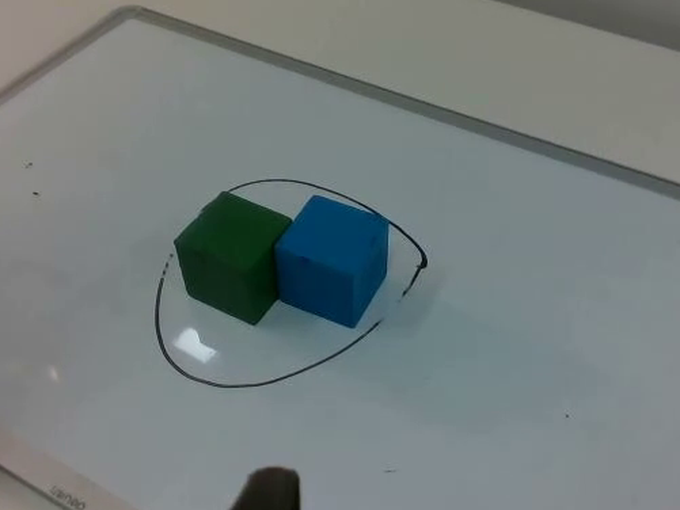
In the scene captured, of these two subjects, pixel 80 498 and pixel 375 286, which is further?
pixel 375 286

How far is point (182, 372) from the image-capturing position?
46.2 centimetres

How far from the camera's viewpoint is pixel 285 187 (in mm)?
577

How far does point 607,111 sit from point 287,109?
24.6 centimetres

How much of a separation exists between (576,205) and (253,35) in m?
0.32

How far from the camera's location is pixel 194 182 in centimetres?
58.1

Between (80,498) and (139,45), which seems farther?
(139,45)

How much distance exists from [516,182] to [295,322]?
197mm

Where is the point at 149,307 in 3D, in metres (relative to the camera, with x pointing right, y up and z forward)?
(-0.115, -0.032, 0.498)

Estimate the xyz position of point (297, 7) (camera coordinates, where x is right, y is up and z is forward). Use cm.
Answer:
(-3.8, 22.3, 76.2)

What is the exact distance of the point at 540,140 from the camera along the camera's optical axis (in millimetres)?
617

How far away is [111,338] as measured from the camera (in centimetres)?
48.1

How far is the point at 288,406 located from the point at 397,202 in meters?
0.18

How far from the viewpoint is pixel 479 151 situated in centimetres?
60.5

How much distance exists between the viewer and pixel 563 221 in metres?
0.55

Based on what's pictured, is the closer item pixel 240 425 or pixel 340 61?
pixel 240 425

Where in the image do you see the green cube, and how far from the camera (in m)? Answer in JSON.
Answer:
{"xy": [234, 252], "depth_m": 0.458}

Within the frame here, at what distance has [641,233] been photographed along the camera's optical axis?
54.4cm
